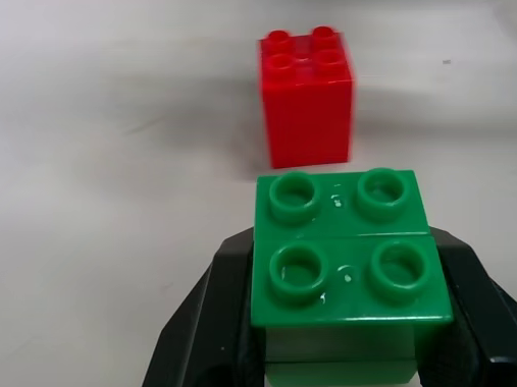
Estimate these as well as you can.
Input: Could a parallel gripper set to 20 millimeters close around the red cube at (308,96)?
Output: no
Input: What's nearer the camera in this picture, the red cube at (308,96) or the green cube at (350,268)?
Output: the green cube
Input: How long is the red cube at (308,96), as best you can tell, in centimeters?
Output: roughly 4.6 centimeters
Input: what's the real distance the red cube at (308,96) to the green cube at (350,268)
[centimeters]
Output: roughly 8.0 centimeters
